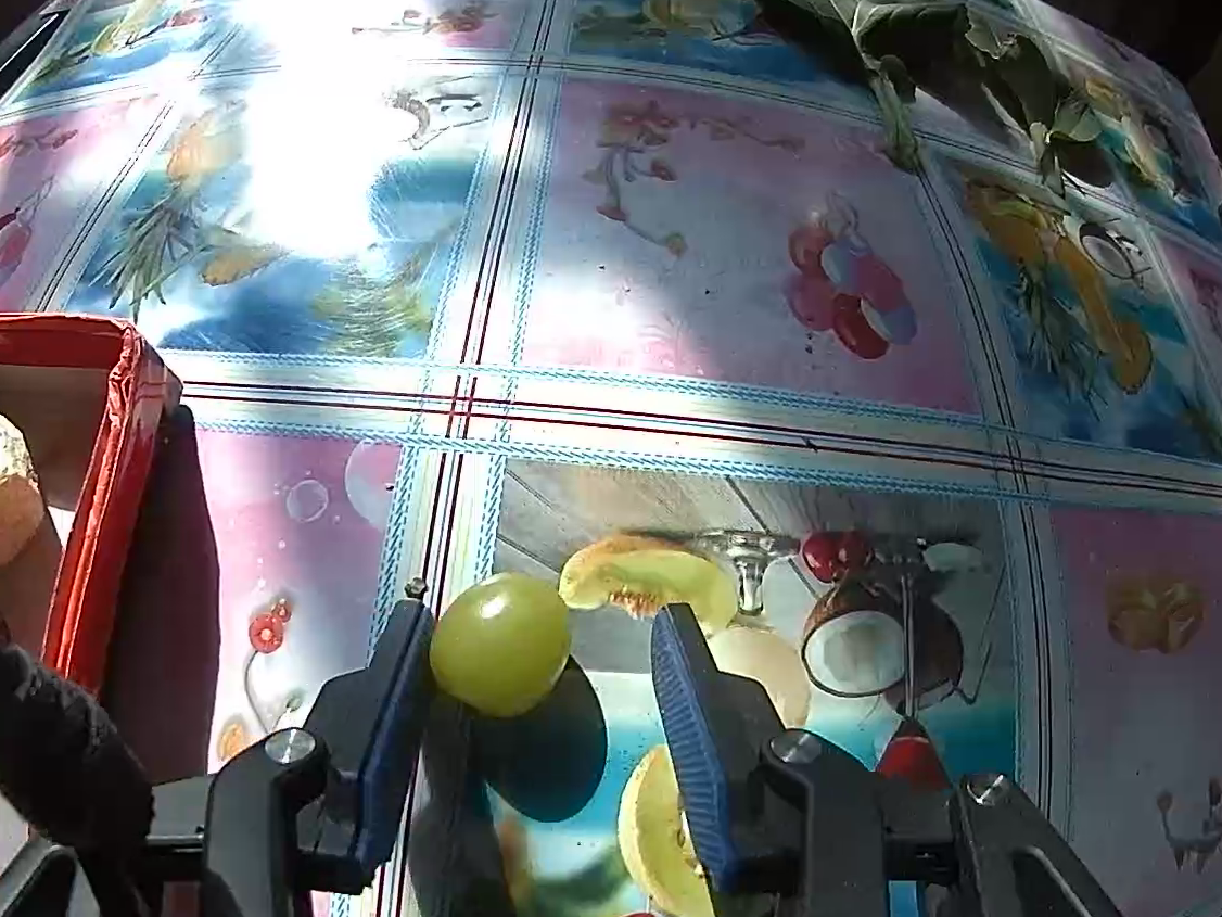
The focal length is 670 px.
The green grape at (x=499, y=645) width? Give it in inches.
0.9 inches

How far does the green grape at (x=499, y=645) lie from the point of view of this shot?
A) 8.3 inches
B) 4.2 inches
B) 4.2 inches

